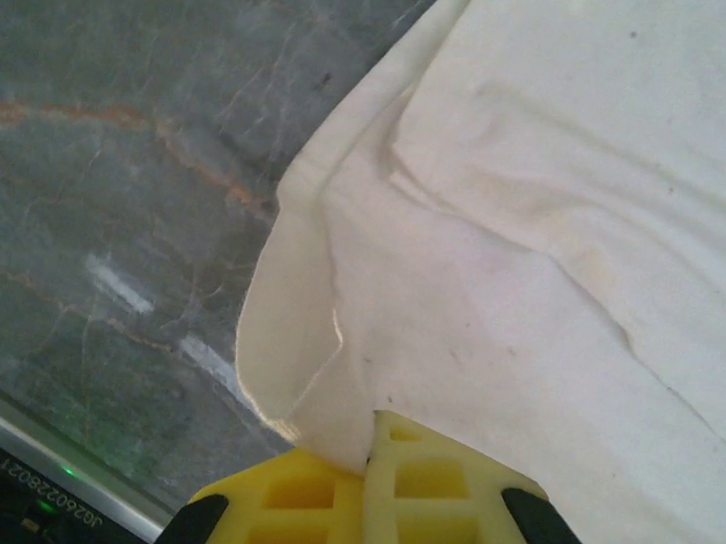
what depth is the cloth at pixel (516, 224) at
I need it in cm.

Roughly 20.3 centimetres from the viewpoint.

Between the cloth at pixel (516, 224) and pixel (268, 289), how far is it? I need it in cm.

Just about 11.2 centimetres.

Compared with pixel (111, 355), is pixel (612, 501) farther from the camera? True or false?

True.

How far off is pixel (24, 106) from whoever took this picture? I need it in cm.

Pixel (24, 106) sits about 16.1 centimetres away.

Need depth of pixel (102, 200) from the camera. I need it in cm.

Around 17.2 centimetres.

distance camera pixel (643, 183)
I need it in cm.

Approximately 21.0 centimetres.

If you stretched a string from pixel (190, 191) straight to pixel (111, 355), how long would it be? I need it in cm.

That's roughly 7.5 centimetres.

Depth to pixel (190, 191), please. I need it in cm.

The depth is 17.7 centimetres.

